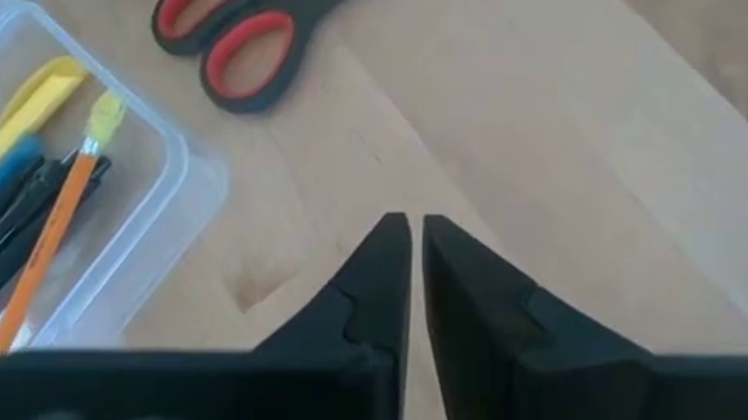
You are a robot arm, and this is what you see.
Q1. To move the yellow pen near column 39, row 96 toward the frame edge it is already nearest, should the wrist yaw left or right?
A1. right

Q2. To move the yellow pen near column 39, row 96 to the centre of the picture, should it be slid left or right?
A2. right

